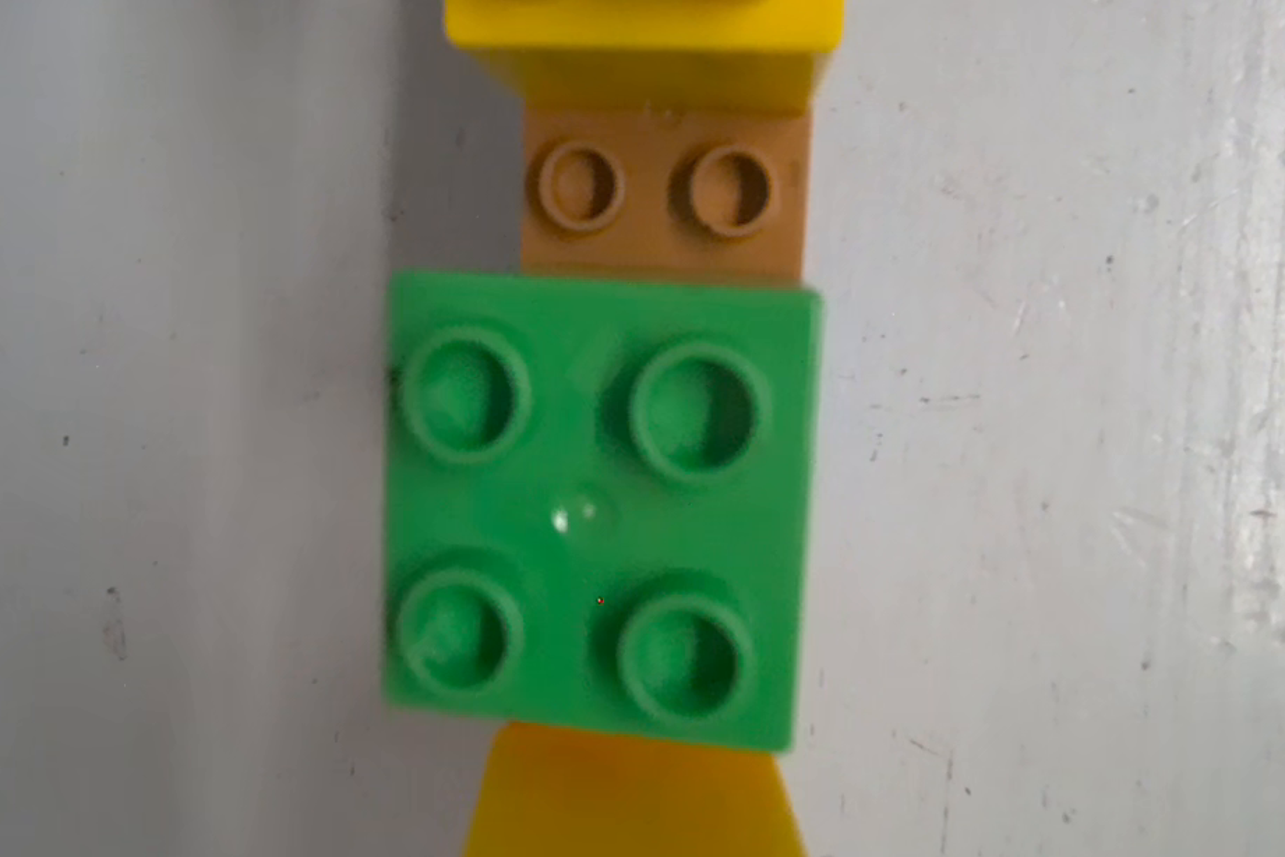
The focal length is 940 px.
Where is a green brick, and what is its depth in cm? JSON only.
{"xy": [602, 413], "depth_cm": 8.1}
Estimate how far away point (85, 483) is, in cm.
18.3
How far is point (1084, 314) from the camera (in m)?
0.155
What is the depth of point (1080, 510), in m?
0.156
